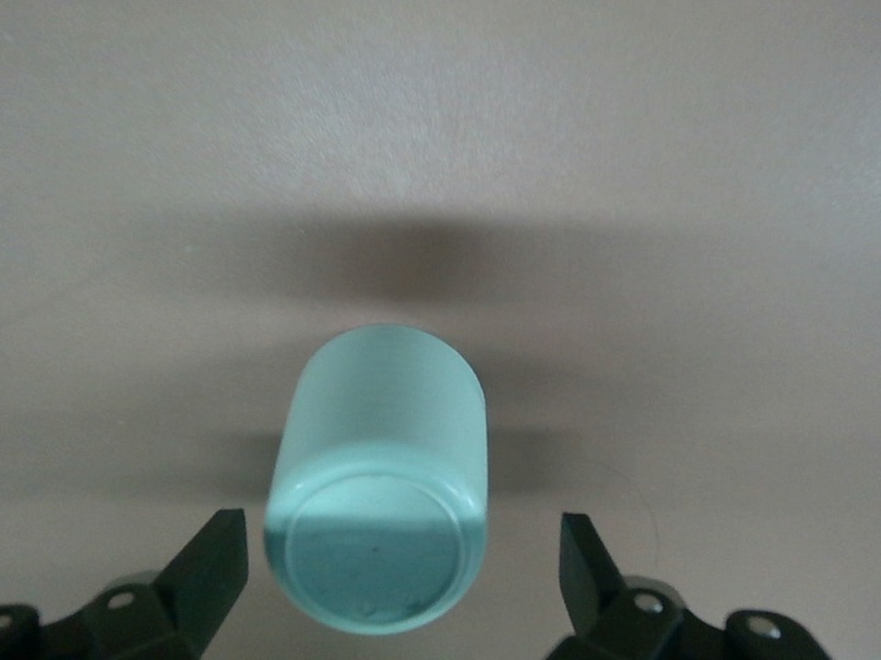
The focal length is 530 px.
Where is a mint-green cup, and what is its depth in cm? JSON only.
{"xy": [375, 530], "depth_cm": 13.2}
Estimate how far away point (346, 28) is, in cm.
17.9
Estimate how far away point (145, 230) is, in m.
0.192
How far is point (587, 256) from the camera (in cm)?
20.4
